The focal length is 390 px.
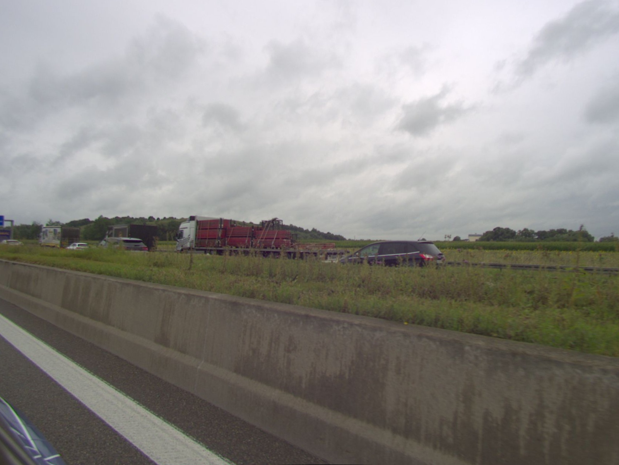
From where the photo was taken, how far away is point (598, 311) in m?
3.05

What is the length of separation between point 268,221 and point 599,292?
930 inches

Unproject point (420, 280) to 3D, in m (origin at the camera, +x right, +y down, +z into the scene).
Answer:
(1.43, 0.60, 4.89)

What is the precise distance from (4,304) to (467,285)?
10071mm

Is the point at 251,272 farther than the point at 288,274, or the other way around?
the point at 251,272

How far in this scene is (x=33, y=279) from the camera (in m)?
8.38

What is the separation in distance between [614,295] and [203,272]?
590 centimetres

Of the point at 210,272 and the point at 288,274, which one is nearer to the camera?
the point at 288,274

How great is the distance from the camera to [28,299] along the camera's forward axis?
8161 mm

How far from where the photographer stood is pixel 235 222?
94.1ft

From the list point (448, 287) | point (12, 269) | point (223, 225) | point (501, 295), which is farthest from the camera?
point (223, 225)

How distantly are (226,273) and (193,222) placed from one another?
26.0m

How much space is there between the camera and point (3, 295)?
387 inches

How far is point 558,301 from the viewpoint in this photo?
3403mm

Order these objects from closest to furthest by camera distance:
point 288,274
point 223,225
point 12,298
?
point 288,274 → point 12,298 → point 223,225

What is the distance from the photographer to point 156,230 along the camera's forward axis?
29.7 meters

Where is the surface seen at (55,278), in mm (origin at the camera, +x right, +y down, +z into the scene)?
(-4632, 812, 7271)

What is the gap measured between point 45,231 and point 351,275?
244 feet

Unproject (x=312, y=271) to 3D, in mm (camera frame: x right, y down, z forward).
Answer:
(45, 614, 6347)

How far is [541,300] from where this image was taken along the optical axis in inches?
143

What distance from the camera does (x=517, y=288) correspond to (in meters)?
4.01

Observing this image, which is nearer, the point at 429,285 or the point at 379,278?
the point at 429,285

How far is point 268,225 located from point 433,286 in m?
22.0
